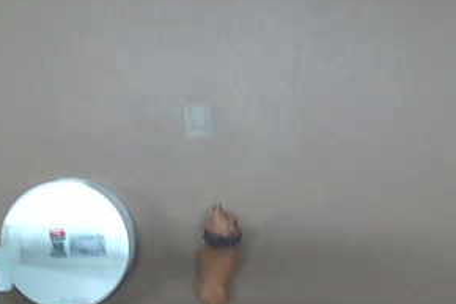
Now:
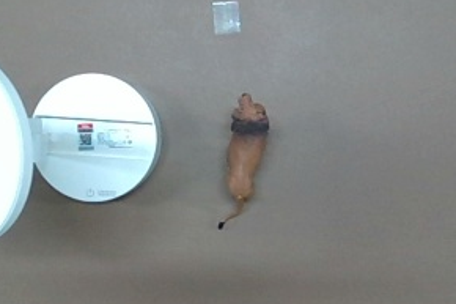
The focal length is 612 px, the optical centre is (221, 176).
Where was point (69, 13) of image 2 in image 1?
[40, 117]
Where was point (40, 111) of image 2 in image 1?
[10, 220]
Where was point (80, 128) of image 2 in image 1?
[52, 234]
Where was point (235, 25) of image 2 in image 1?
[207, 128]
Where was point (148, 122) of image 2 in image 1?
[120, 229]
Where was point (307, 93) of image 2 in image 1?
[280, 194]
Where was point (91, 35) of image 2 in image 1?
[63, 138]
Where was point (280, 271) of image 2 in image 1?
out of view
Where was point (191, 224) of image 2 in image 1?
out of view
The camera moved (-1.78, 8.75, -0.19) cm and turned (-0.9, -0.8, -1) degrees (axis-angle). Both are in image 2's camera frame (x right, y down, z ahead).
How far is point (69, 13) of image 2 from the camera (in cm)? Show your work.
In image 1: (40, 117)
Lens distortion: small
Without the rotation = (40, 117) rotated by (0.9, 0.8, 1) degrees = (50, 104)
Disparity in y = 104 - 13 = 91 px
Pixels from centre = 104 - 176 = -72 px
Depth = (focal length * move down - pixels from centre * move ahead) / disparity = (612 * 8.75 - (-72) * (-0.19)) / 91 = (5355 - 13.68) / 91 = 5341.32 / 91 = 58.7 cm
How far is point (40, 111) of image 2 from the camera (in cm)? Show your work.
In image 1: (10, 220)
Lens distortion: small
Without the rotation = (10, 220) rotated by (0.9, 0.8, 1) degrees = (19, 207)
Disparity in y = 207 - 111 = 96 px
Pixels from centre = 207 - 176 = 31 px
Depth = (focal length * move down - pixels from centre * move ahead) / disparity = (612 * 8.75 - 31 * (-0.19)) / 96 = (5355 - (-5.89)) / 96 = 5360.89 / 96 = 55.8 cm
